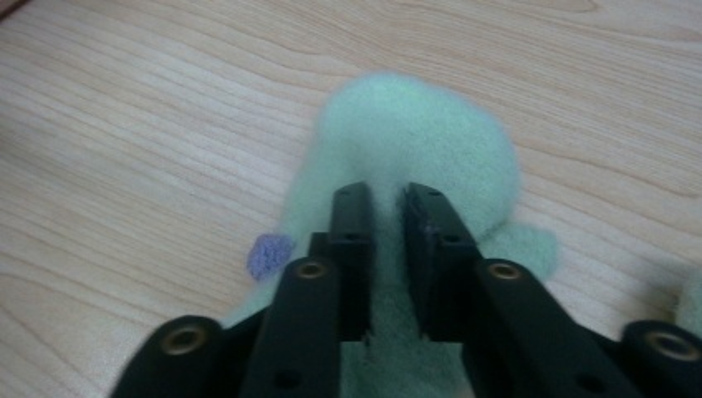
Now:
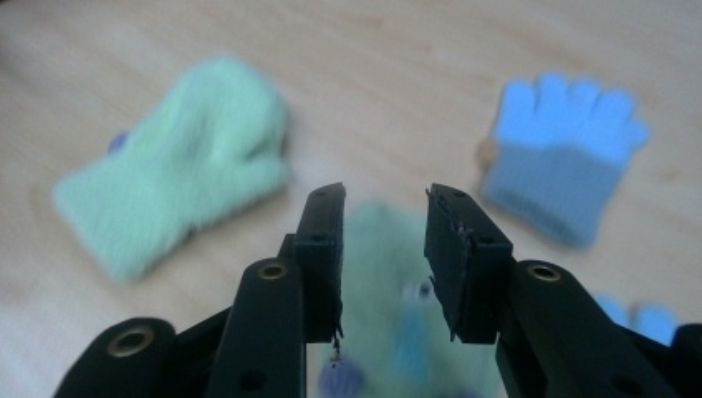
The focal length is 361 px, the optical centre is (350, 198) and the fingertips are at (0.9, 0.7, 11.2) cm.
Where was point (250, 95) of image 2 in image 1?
[459, 120]
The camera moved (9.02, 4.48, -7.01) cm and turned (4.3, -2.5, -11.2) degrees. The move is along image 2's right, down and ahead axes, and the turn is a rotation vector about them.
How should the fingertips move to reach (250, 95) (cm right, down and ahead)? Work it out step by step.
Same point in image 1: (459, 120)
Lens distortion: small
With the camera's turn undone = (459, 120) rotated by (-4.3, 2.5, 11.2) degrees = (486, 171)
Shift in x = 486 - 250 = 236 px
Pixels from centre = 486 - 350 = 136 px
Depth = (focal length * move right - pixels from centre * move ahead) / shift = (361 * 9.02 - 136 * (-7.01)) / 236 = (3256.22 - (-953.36)) / 236 = 4209.58 / 236 = 17.8 cm
Right of the camera = (x - centre x) * depth / focal length = (250 - 350) * 17.8 / 361 = -4.9 cm
Down from the camera = (y - centre y) * depth / focal length = (95 - 198) * 17.8 / 361 = -5.1 cm
From the fingertips = (right, down, depth) - fingertips = (-4.9, -5.1, 17.8) - (0.9, 0.7, 11.2) = (-5.8, -5.8, 6.6) cm
Between the fingers? no
